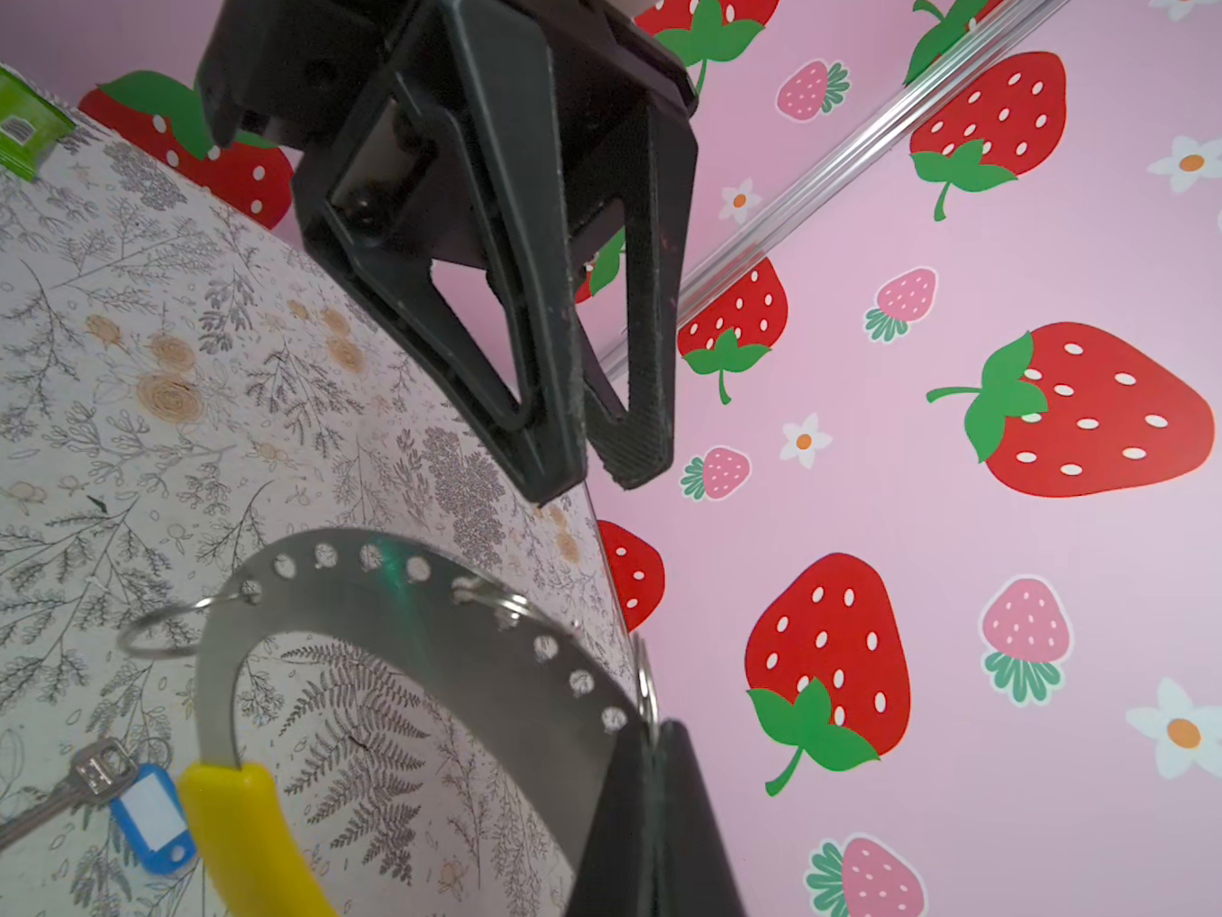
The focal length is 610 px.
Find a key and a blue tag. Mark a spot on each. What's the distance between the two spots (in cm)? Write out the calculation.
Key: at (102, 769), depth ~ 27.2 cm
Blue tag: at (150, 814), depth ~ 27.6 cm
Gap across the image ~ 2.8 cm
Depth gap = 27.6 - 27.2 = 0.4 cm
Straight-line distance = sqrt(gap across the image**2 + depth gap**2) = sqrt(2.8**2 + 0.4**2) = 2.8 cm
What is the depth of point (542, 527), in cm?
68.4
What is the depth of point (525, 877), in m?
0.417
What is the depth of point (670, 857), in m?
0.067
